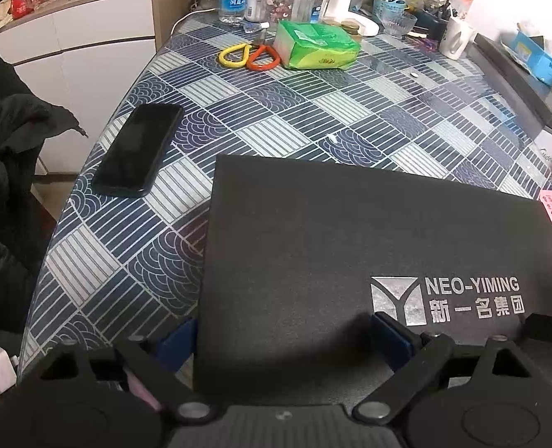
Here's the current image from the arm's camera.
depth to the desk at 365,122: 44.1 centimeters.
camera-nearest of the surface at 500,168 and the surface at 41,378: The surface at 41,378.
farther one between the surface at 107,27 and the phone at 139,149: The surface at 107,27.
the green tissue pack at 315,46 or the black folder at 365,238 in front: The black folder.
